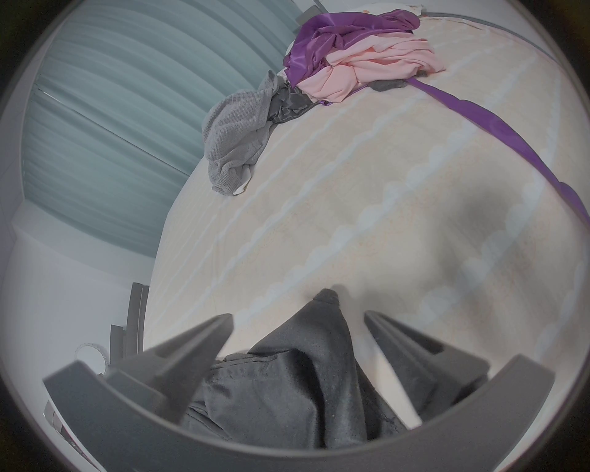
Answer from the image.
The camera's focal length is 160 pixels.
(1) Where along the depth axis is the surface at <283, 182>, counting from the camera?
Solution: The z-distance from the camera to the surface at <283, 182> is 20.4 cm.
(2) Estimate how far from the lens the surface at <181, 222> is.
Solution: The distance from the camera to the surface at <181, 222> comes out to 56.6 cm.
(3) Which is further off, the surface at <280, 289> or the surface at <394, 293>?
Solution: Of the two, the surface at <280, 289> and the surface at <394, 293>, the farther is the surface at <280, 289>.
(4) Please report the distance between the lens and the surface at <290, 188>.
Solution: The surface at <290, 188> appears at a camera distance of 19.0 cm.
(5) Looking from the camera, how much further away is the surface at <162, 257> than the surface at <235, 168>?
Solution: The surface at <162, 257> sits deeper in the scene than the surface at <235, 168>, by 40.7 cm.
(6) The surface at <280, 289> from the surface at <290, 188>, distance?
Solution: The Euclidean distance from the surface at <280, 289> to the surface at <290, 188> measures 11.7 cm.
